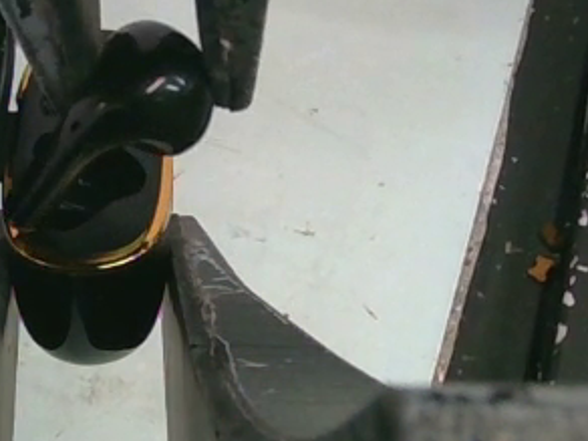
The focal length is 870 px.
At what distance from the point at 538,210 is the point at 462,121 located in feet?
0.148

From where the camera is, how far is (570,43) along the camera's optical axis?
39.6 cm

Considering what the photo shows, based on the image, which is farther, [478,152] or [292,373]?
[478,152]

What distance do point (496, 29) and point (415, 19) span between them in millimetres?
34

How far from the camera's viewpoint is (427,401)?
0.127 feet

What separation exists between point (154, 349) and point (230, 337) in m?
0.229

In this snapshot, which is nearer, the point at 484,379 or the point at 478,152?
the point at 484,379

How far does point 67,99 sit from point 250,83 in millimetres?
21

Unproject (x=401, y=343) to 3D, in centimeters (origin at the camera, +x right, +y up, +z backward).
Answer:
(3.5, -4.1, -31.7)

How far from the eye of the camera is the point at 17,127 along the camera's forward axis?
115 mm

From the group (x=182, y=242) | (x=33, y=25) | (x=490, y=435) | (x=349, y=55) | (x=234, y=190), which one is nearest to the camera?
(x=490, y=435)

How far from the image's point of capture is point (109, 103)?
9.6 cm

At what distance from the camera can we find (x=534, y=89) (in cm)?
38.2

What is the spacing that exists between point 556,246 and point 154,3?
0.207m

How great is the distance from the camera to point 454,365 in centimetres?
31.8

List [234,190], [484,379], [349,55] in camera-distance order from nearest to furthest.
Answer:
[484,379]
[234,190]
[349,55]

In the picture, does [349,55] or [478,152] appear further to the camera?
[349,55]

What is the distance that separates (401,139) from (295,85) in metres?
0.052

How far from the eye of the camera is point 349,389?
3.20 inches

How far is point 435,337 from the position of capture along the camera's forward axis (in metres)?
0.318

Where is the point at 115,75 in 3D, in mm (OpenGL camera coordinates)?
(-20, 16, -96)

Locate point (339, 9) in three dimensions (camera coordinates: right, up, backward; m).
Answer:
(0.020, 0.097, -0.403)

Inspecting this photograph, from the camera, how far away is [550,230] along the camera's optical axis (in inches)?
13.66
